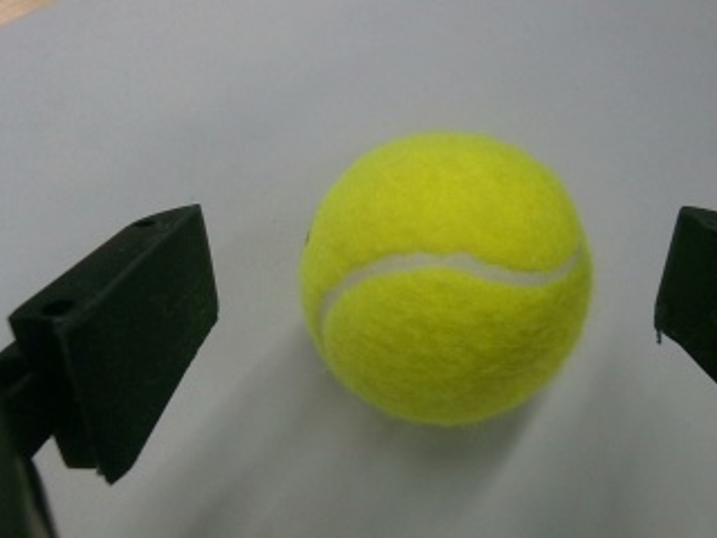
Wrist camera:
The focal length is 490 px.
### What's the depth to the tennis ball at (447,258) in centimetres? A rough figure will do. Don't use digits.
eight centimetres

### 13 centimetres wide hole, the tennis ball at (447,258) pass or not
yes

